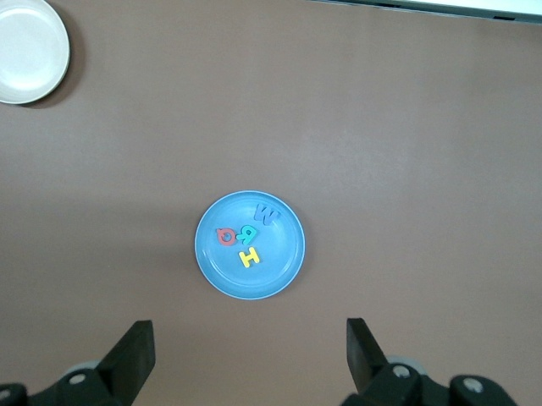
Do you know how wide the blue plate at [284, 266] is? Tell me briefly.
Close to 197 millimetres.

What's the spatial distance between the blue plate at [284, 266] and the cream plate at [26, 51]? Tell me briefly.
About 620 millimetres.

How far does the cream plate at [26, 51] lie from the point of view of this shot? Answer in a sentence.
That's 601 millimetres.

